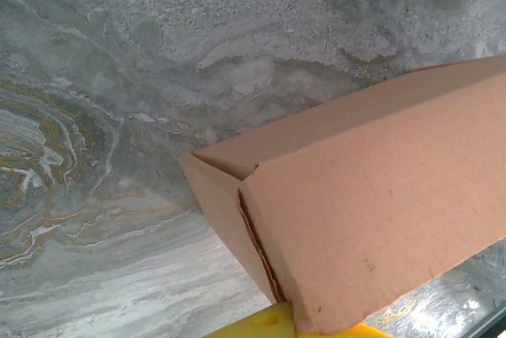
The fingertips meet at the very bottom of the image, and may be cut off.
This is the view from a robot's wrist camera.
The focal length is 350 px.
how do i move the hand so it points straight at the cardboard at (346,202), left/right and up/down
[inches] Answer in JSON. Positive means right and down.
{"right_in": 0.5, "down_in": -1.4}

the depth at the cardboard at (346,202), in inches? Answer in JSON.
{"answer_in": 3.2}

